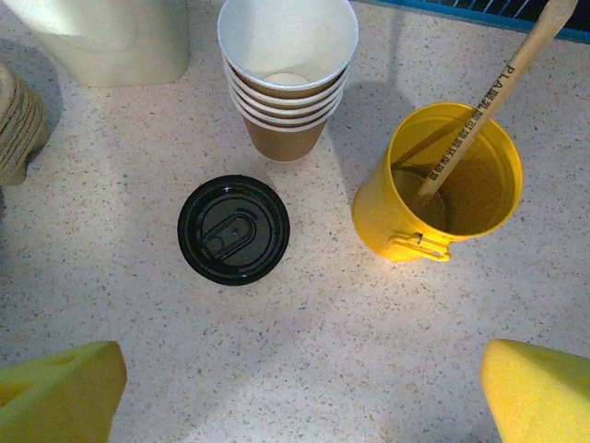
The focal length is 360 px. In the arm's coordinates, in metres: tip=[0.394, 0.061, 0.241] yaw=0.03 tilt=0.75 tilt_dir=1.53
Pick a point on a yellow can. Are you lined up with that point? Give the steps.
Yellow can: pixel (480, 193)
Spot straight below the gripper: (282, 340)
Error right in the picture ~ 0.152 m
Error up in the picture ~ 0.110 m
Picture right, in the arm's axes = (cos(yaw), sin(yaw)) = (cos(0.03), sin(0.03)) = (1.000, 0.030)
Picture up, in the arm's axes = (-sin(yaw), cos(yaw)) = (-0.030, 1.000)
Move = error right * picture right + error up * picture up = 0.152 * (1.000, 0.030) + 0.110 * (-0.030, 1.000) = (0.149, 0.115) m
Target = tip + move = (0.394, 0.061) + (0.149, 0.115) = (0.543, 0.176) m
Distance to move = sqrt(0.149**2 + 0.115**2) = 0.188 m
Lined up (within 0.02 m)? 0.188 >= 0.02, so no
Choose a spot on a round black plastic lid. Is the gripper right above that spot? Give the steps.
Round black plastic lid: pixel (234, 230)
Spot straight below the gripper: (282, 340)
Error right in the picture ~ -0.042 m
Error up in the picture ~ 0.090 m
Picture right, in the arm's axes = (cos(yaw), sin(yaw)) = (cos(0.03), sin(0.03)) = (1.000, 0.030)
Picture up, in the arm's axes = (-sin(yaw), cos(yaw)) = (-0.030, 1.000)
Move = error right * picture right + error up * picture up = -0.042 * (1.000, 0.030) + 0.090 * (-0.030, 1.000) = (-0.045, 0.089) m
Target = tip + move = (0.394, 0.061) + (-0.045, 0.089) = (0.349, 0.150) m
Distance to move = sqrt((-0.045)**2 + 0.089**2) = 0.100 m
Lined up (within 0.02 m)? 0.100 >= 0.02, so no
